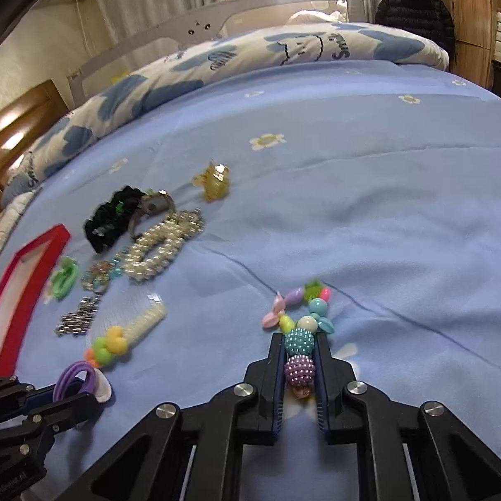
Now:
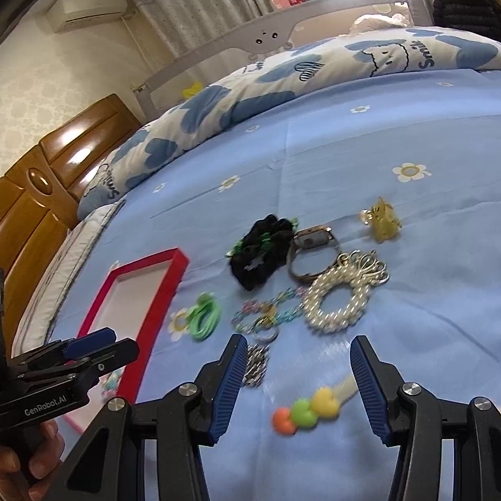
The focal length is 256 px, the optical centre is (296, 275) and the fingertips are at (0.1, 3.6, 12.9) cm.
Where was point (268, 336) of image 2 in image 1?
[100, 289]
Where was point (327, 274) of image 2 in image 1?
[151, 231]
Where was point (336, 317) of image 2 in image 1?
[144, 267]
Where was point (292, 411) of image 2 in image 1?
[94, 351]
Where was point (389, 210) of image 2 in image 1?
[221, 172]
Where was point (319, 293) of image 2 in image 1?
[141, 248]
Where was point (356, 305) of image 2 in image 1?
[162, 254]
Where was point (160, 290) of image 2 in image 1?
[40, 262]
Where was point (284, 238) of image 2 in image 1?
[129, 204]
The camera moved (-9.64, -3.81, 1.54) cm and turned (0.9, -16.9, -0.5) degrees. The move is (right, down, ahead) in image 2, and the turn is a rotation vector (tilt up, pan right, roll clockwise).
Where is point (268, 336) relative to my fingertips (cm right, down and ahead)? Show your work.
Same point in image 1: (100, 289)
Lens distortion: too large to triangulate
Estimated depth ≈ 21.9 cm
Right of the camera = (x - centre x) * depth / focal length = (268 - 296) * 21.9 / 256 = -2.4 cm
Down from the camera = (y - centre y) * depth / focal length = (336 - 275) * 21.9 / 256 = 5.2 cm
Offset = (right, down, depth) - fingertips = (-2.4, 5.2, 21.9) - (0.1, 3.6, 12.9) = (-2.5, 1.6, 9.0) cm
Between the fingers? no
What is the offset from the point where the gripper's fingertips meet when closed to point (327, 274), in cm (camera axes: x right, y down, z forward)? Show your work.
Same point in image 1: (151, 231)
Lens distortion: too large to triangulate
Estimated depth ≈ 22.7 cm
Right of the camera = (x - centre x) * depth / focal length = (327 - 296) * 22.7 / 256 = 2.7 cm
Down from the camera = (y - centre y) * depth / focal length = (274 - 275) * 22.7 / 256 = -0.1 cm
Offset = (right, down, depth) - fingertips = (2.7, -0.1, 22.7) - (0.1, 3.6, 12.9) = (2.6, -3.7, 9.8) cm
Between the fingers? no
